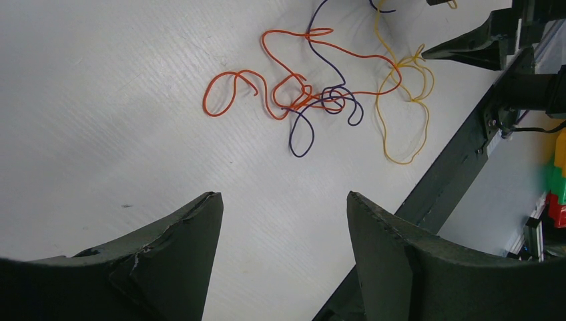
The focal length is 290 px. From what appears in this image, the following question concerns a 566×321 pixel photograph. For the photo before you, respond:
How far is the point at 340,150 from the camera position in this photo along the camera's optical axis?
1.062ft

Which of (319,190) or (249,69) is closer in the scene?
(249,69)

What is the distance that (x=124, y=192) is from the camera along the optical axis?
212 mm

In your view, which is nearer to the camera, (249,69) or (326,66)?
(249,69)

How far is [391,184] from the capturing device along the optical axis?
0.391m

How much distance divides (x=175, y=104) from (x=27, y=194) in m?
0.108

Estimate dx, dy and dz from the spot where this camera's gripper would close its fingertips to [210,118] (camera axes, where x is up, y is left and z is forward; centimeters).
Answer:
(5.4, 6.1, 8.6)

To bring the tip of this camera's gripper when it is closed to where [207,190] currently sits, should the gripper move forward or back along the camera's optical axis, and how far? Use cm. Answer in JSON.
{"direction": "forward", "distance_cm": 9.8}

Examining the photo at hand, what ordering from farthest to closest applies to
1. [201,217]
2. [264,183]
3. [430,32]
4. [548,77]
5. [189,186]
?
1. [548,77]
2. [430,32]
3. [264,183]
4. [189,186]
5. [201,217]

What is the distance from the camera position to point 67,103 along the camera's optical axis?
7.15 inches

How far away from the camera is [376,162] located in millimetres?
364

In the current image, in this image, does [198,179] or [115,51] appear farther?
[198,179]

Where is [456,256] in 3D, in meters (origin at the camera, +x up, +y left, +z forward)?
(-0.022, -0.040, 0.067)

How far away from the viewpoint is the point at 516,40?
0.220 metres

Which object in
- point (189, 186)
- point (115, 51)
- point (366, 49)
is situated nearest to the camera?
point (115, 51)

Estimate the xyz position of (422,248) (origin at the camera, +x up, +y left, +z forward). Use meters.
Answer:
(-0.022, -0.036, 0.076)

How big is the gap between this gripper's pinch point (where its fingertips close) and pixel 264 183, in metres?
0.130

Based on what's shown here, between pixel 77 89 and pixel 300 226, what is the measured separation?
23.1 centimetres

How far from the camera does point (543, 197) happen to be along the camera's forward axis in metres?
0.816

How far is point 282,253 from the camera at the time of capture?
31.1 centimetres

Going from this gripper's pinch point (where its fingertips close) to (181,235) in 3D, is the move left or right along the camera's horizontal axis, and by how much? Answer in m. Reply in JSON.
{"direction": "left", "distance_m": 0.033}

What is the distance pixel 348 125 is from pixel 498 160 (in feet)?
1.440

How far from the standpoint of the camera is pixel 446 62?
0.399 meters

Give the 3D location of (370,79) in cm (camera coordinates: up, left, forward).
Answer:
(9.4, -9.3, 32.5)

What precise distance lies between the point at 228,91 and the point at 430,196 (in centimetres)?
37.1

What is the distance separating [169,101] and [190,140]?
3.3 cm

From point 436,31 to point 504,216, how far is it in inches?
20.70
